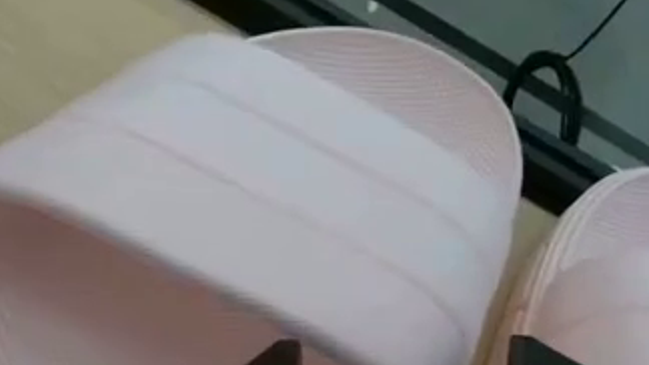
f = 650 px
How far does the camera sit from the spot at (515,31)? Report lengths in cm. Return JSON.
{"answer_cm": 171.7}

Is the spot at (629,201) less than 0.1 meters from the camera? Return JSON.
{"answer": false}

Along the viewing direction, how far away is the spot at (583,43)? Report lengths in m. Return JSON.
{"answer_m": 1.772}

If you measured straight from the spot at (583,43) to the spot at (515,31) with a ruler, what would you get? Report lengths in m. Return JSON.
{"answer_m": 0.210}

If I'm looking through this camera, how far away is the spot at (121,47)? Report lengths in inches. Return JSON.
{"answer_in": 9.6}

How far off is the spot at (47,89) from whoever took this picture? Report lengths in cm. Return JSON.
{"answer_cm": 22.4}

